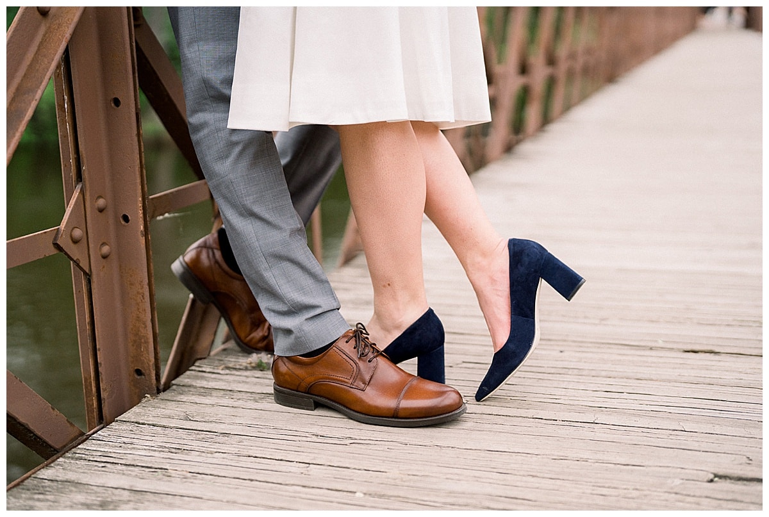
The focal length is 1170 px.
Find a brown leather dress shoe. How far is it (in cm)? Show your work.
Location: (363, 386)
Opposite edges: (272, 366), (466, 408)
Apparent size = sqrt((466 - 272)**2 + (408 - 366)**2) = 198 px
Physical size ~ 29.0 cm
Depth = focal length * physical size / apparent size = 1170 * 29.0 / 198 = 171.4 cm
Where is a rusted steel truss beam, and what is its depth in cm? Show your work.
Location: (115, 205)
Opposite edges: (100, 8), (127, 408)
Apparent size = sqrt((127 - 100)**2 + (408 - 8)**2) = 401 px
Physical size ~ 60.6 cm
Depth = focal length * physical size / apparent size = 1170 * 60.6 / 401 = 176.8 cm
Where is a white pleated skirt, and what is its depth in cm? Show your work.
Location: (357, 67)
Opposite edges: (234, 69), (484, 67)
Apparent size = sqrt((484 - 234)**2 + (69 - 67)**2) = 250 px
Physical size ~ 34.1 cm
Depth = focal length * physical size / apparent size = 1170 * 34.1 / 250 = 159.6 cm
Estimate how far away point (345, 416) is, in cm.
175.5
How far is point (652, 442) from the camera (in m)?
1.669
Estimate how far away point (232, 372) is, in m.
1.958
